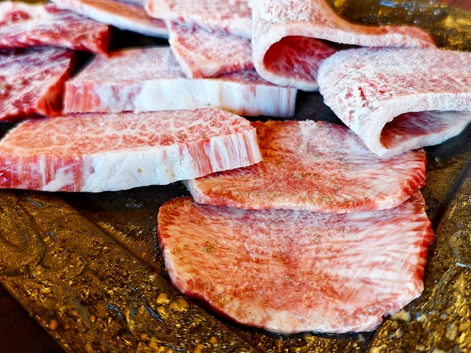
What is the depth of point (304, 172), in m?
0.172
